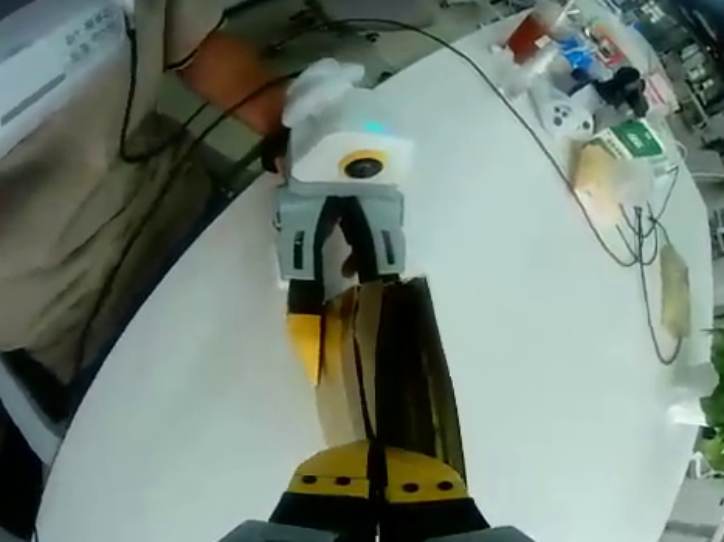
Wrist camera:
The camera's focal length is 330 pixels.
Need depth of the point at (622, 305) from the camera. A rough figure will do. Answer: roughly 42 cm
Need depth of the point at (371, 288) from the camera. A rough figure will do. Answer: roughly 13 cm
Need depth of the point at (372, 499) from the camera. A rough figure will do. Answer: roughly 7 cm
Need depth of the point at (580, 381) from the camera. A rough figure will do. Answer: roughly 36 cm
Need depth of the point at (526, 198) from the camera. A rough figure will do. Answer: roughly 39 cm
Need depth of the point at (213, 473) from the camera. A rough figure will do. Answer: roughly 22 cm
For this image, determine the depth of the point at (203, 295). A rough figure will do. Answer: roughly 25 cm
Using depth, how far is the point at (203, 295) from the point at (371, 288)? A rough figure will do. Answer: roughly 19 cm
